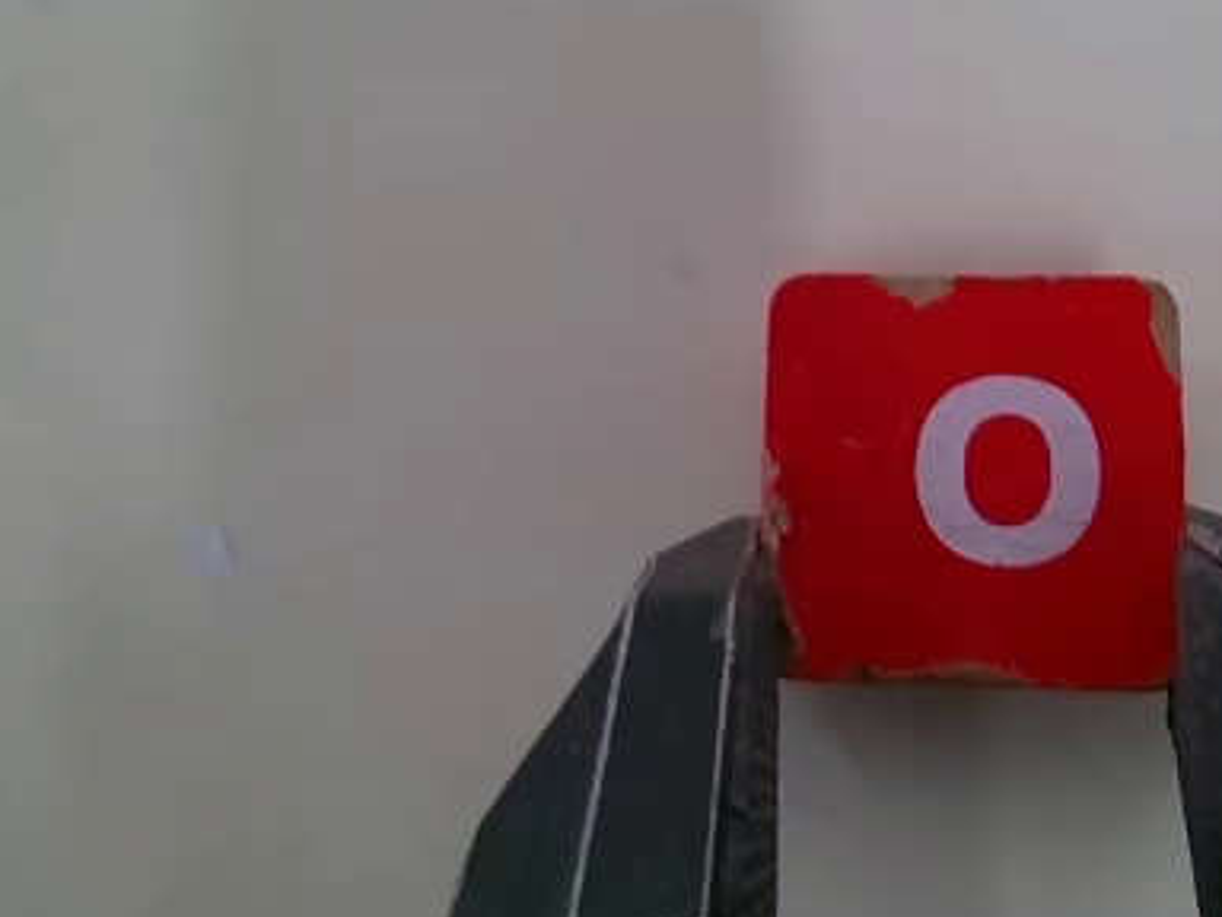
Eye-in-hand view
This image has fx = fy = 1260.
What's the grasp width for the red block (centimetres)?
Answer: 3.2
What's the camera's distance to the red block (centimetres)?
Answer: 9.7
